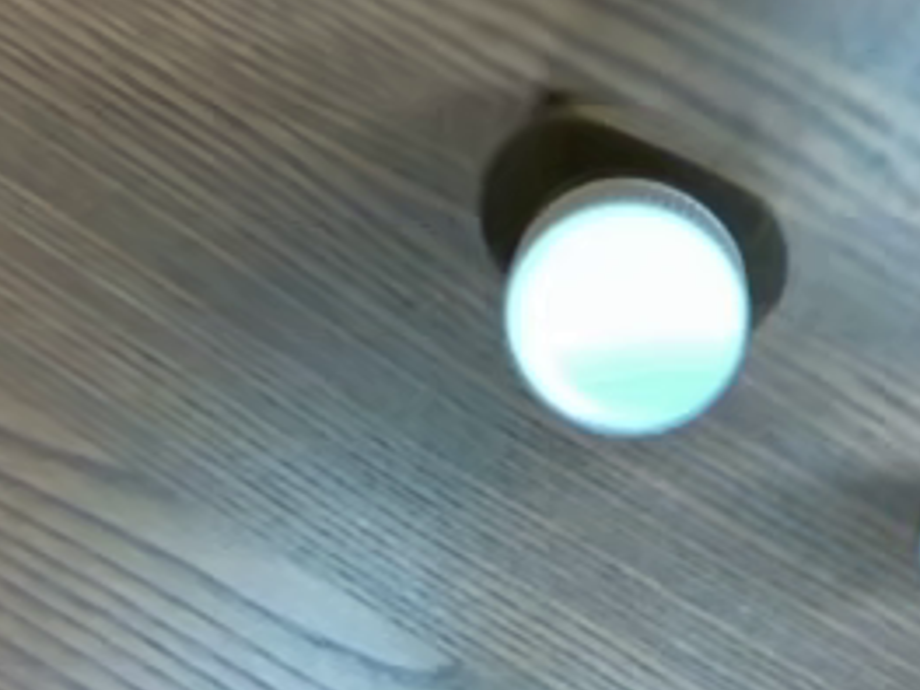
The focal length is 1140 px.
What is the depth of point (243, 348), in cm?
26.7
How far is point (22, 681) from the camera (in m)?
0.29
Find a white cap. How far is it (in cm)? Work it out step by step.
Pixel: (627, 281)
Endpoints: (629, 180), (629, 436)
Size in pixels = 436 - 180 = 256 px
True size ≈ 3.3 cm
Distance = focal length * true size / size in pixels = 1140 * 3.3 / 256 = 14.7 cm
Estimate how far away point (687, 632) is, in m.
0.26
